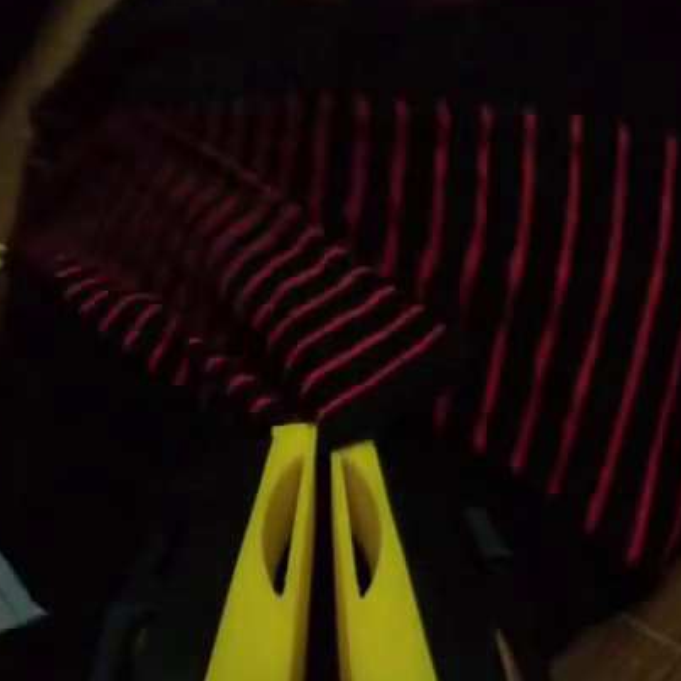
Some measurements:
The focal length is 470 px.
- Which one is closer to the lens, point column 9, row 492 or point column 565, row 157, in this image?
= point column 565, row 157
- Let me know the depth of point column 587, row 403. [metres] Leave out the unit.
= 0.217
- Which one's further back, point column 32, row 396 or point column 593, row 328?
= point column 32, row 396
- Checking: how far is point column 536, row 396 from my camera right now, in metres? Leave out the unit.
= 0.231
